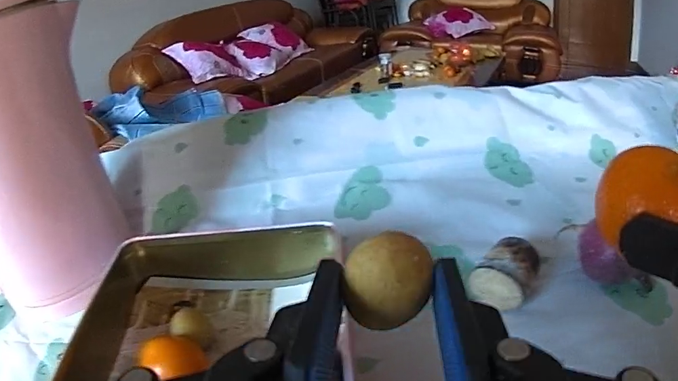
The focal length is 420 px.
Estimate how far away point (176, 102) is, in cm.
141.0
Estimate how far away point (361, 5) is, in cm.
382.7
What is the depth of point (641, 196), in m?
0.118
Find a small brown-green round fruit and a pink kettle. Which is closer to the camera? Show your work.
Small brown-green round fruit: pixel (390, 268), depth ≈ 10.9 cm
Pink kettle: pixel (47, 225), depth ≈ 21.7 cm
Comparison: 10.9 < 21.7
Answer: small brown-green round fruit
